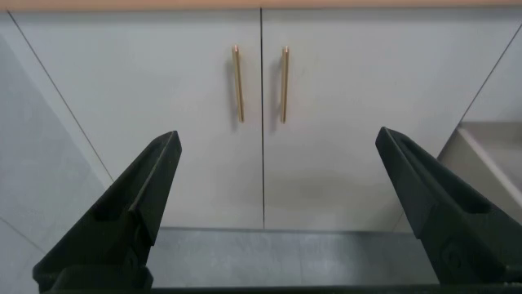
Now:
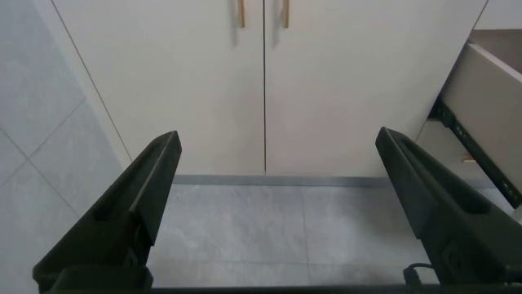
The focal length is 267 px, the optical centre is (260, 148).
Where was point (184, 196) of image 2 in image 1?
[185, 243]
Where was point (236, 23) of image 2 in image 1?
[235, 114]
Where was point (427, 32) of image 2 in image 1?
[420, 122]
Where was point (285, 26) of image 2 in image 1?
[283, 120]
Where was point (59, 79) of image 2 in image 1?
[64, 161]
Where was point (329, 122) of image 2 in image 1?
[326, 189]
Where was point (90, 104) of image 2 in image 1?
[93, 174]
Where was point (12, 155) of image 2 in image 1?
[21, 251]
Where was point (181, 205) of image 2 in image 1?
[182, 253]
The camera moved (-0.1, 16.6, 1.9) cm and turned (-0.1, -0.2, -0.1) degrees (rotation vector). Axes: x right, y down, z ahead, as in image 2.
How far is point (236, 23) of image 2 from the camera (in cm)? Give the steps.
In image 1: (235, 114)
Lens distortion: small
Without the rotation = (235, 114) rotated by (0.1, 0.2, 0.1) degrees = (236, 113)
Shift in y = 113 - 23 = 90 px
Pixels from centre = 113 - 148 = -35 px
Depth = (focal length × move down - pixels from centre × move ahead) / shift = (267 × 16.6 - (-35) × 1.9) / 90 = (4432.2 - (-66.5)) / 90 = 4498.7 / 90 = 50.0 cm
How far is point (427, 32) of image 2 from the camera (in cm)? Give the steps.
In image 1: (420, 122)
Lens distortion: small
Without the rotation = (420, 122) rotated by (0.1, 0.2, 0.1) degrees = (421, 122)
Shift in y = 122 - 32 = 90 px
Pixels from centre = 122 - 148 = -26 px
Depth = (focal length × move down - pixels from centre × move ahead) / shift = (267 × 16.6 - (-26) × 1.9) / 90 = (4432.2 - (-49.4)) / 90 = 4481.6 / 90 = 49.8 cm
